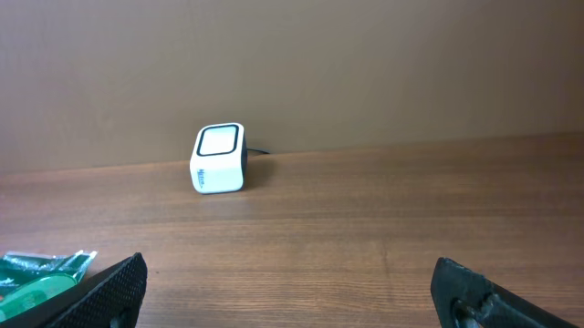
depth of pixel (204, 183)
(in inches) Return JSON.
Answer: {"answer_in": 20.0}
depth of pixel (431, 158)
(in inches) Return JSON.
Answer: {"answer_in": 21.3}
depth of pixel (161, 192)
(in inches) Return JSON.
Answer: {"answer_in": 21.4}
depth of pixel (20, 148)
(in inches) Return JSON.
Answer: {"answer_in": 27.4}
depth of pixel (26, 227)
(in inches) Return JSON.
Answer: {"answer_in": 19.4}
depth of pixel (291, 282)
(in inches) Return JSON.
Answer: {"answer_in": 12.7}
